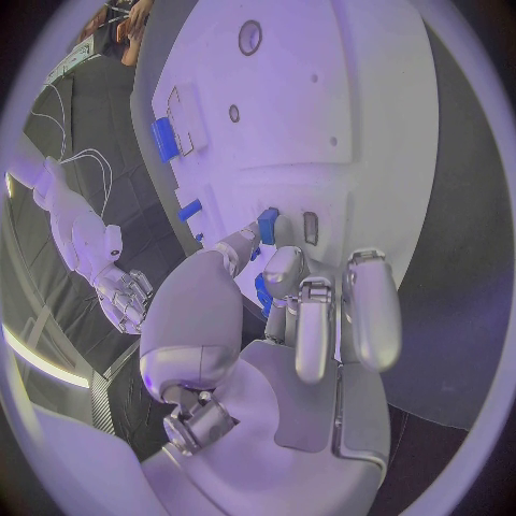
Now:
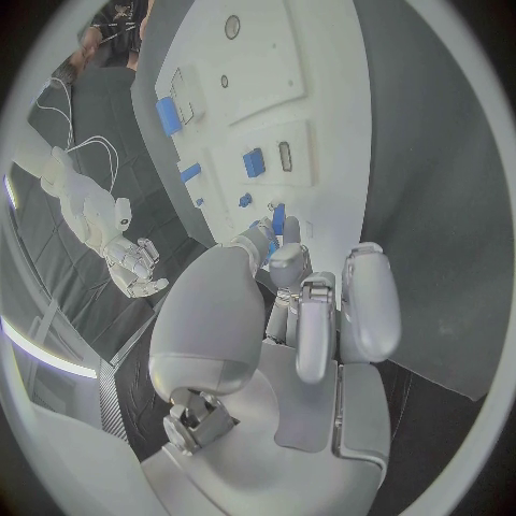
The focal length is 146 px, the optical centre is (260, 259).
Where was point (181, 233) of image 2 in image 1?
[178, 249]
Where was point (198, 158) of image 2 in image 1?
[199, 194]
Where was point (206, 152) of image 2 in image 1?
[209, 190]
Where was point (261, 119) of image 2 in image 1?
[282, 173]
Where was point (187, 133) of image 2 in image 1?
[187, 163]
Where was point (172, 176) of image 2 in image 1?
[170, 201]
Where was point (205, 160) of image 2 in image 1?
[207, 199]
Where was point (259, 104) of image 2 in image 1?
[283, 157]
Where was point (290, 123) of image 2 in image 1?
[324, 192]
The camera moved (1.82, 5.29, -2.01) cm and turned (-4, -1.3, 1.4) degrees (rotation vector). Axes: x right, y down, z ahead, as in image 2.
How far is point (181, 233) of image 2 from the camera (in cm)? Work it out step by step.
Same point in image 1: (178, 249)
Lens distortion: too large to triangulate
Estimated depth: about 123.5 cm
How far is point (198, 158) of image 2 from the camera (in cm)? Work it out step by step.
Same point in image 1: (199, 194)
Lens distortion: too large to triangulate
Estimated depth: about 23.4 cm
